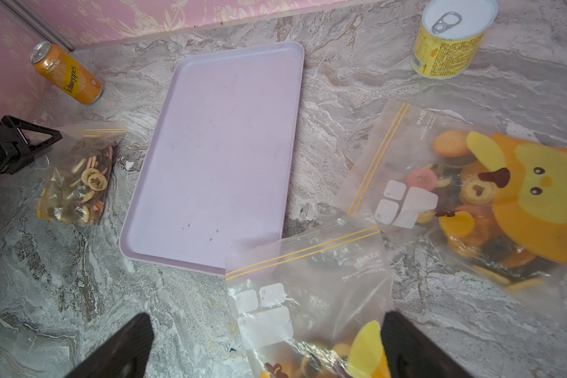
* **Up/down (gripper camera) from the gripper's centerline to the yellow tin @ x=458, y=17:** up
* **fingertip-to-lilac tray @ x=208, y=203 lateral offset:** left 0.09 m
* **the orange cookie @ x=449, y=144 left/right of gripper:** right
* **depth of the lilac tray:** 0.37 m
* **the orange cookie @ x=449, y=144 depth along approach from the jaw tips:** 0.21 m
